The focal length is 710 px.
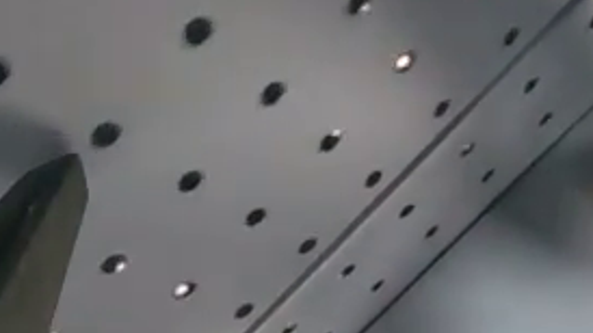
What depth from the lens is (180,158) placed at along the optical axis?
5.63 inches

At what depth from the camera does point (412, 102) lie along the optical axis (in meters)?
0.175

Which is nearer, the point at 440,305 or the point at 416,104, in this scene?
the point at 416,104

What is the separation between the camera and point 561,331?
0.702 ft

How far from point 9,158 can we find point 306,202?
0.252 feet

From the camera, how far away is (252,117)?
0.147m

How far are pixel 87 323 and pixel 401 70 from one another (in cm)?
9.2

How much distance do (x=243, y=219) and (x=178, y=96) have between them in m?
0.044

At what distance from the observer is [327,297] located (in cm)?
21.5

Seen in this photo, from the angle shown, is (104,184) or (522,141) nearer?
(104,184)

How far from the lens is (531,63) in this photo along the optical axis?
19.4 centimetres

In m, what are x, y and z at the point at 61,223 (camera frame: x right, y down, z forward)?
(-0.038, 0.009, 0.114)

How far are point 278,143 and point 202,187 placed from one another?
1.9cm

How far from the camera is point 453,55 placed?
0.172m

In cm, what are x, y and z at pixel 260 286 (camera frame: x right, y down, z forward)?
(-1.0, 3.2, 19.0)

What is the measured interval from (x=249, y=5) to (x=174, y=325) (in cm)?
8.9

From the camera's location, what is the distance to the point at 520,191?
23.6 centimetres

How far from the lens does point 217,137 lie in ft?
0.477

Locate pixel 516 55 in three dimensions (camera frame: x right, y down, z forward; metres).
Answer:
(0.057, -0.029, 0.188)

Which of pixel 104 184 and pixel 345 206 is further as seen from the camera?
pixel 345 206
